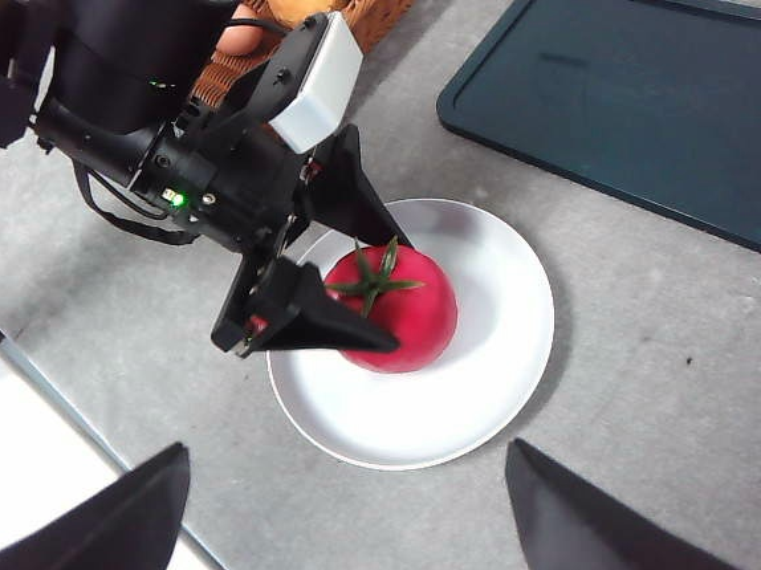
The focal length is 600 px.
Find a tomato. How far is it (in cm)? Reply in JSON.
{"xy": [394, 281], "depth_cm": 33.0}
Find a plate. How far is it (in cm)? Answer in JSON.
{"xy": [420, 418], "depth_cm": 36.3}
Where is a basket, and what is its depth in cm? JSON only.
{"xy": [377, 23], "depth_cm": 49.3}
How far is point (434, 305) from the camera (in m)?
0.335
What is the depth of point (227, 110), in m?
0.270
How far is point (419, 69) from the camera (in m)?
0.486
